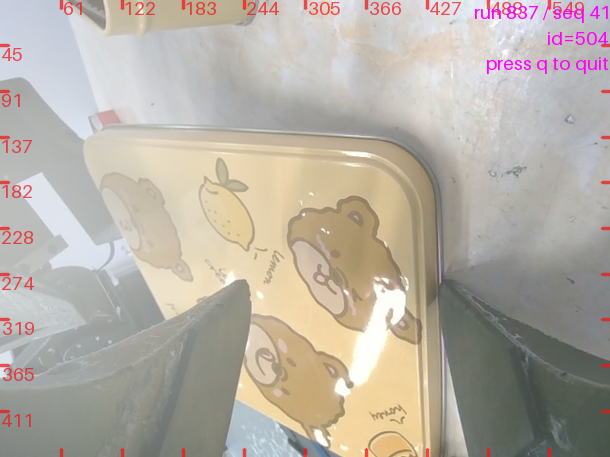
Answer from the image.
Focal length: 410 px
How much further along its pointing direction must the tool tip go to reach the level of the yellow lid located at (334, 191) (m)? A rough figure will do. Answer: About 0.02 m.
